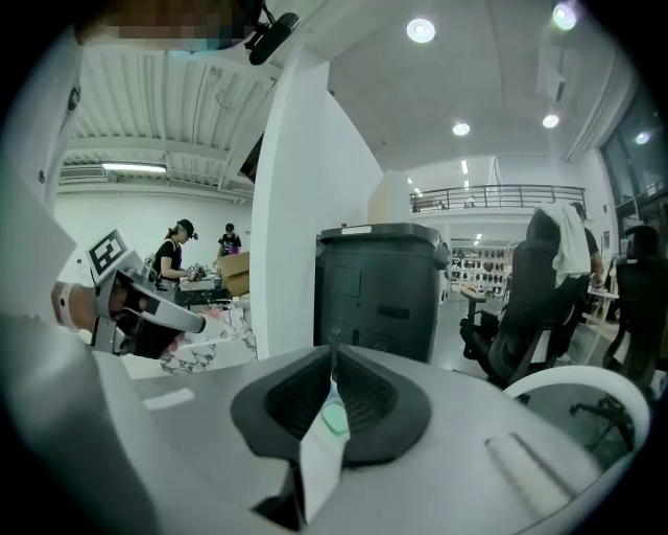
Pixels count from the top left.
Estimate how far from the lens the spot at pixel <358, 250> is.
About 64.2 cm
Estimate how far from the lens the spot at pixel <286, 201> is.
About 59.5 cm
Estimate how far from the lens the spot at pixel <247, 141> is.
About 154.4 cm
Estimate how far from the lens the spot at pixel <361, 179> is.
About 234.3 cm
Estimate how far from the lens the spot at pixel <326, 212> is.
About 181.4 cm
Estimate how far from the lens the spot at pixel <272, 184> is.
About 54.7 cm
